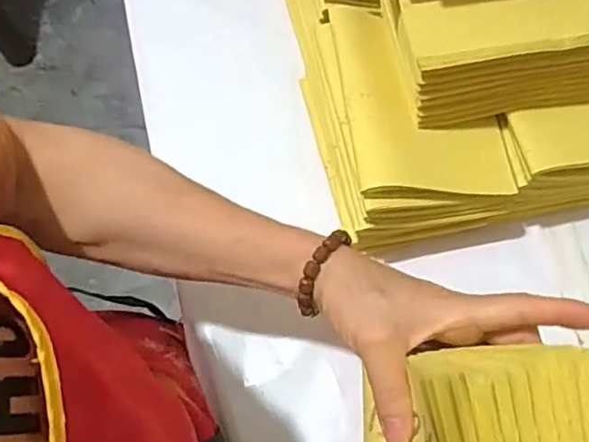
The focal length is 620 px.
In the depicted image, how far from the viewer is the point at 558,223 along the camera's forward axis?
496 millimetres

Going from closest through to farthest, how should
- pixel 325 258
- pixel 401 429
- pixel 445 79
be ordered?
pixel 401 429, pixel 325 258, pixel 445 79

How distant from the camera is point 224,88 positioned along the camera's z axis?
27.72 inches

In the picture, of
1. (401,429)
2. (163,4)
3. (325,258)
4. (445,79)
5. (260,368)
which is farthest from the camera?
(163,4)

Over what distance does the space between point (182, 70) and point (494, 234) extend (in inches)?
15.15

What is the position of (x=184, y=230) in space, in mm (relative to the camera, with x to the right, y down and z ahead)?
(-59, 6, 346)

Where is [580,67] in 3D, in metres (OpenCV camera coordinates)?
(0.191, -0.102, 0.408)

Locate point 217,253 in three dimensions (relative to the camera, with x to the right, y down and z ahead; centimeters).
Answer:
(-4.2, 1.9, 34.7)

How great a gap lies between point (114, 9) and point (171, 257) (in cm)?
157.3

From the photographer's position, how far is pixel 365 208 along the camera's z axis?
0.419 m

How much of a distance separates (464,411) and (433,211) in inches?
8.51

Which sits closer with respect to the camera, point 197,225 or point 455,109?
point 197,225

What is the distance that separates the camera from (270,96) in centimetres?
70.3

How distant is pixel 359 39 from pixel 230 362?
267 mm

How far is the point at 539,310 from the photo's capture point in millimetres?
294

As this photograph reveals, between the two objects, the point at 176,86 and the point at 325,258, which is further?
the point at 176,86

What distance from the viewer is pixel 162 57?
69.2cm

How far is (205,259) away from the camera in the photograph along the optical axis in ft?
1.148

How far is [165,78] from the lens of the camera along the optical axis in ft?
2.321

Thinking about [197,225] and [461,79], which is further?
[461,79]

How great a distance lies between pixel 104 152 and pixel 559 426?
26.9 cm

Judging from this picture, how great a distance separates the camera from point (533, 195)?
451 mm

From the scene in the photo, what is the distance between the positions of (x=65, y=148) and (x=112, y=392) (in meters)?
0.150
